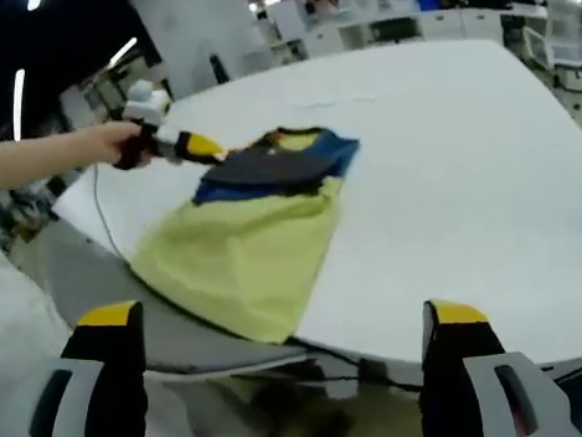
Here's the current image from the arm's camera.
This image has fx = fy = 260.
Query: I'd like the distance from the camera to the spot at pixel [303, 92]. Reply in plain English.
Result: The depth of the spot at pixel [303, 92] is 31.6 inches.
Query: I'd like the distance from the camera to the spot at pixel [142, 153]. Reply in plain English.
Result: The depth of the spot at pixel [142, 153] is 14.5 inches.
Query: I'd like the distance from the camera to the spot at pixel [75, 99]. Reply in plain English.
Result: The depth of the spot at pixel [75, 99] is 138.1 inches.
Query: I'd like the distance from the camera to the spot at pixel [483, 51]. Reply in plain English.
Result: The depth of the spot at pixel [483, 51] is 24.1 inches.
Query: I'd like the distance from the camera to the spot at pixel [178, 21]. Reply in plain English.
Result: The depth of the spot at pixel [178, 21] is 93.5 inches.
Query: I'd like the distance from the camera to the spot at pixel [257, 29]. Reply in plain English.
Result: The depth of the spot at pixel [257, 29] is 89.5 inches.
